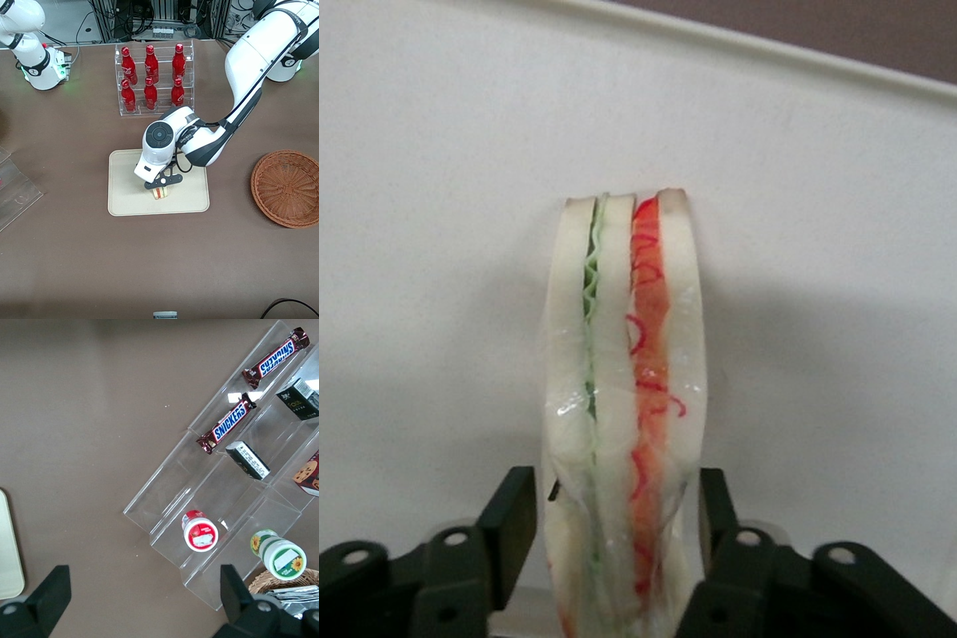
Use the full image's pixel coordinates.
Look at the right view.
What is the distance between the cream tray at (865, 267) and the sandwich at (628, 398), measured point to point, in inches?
4.8
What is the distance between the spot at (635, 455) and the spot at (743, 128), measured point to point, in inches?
5.0
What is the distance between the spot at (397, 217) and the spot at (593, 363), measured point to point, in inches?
4.2
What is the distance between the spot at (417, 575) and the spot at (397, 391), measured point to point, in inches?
5.0
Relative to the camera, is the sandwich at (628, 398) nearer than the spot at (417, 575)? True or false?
False.
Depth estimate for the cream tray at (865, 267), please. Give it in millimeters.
208
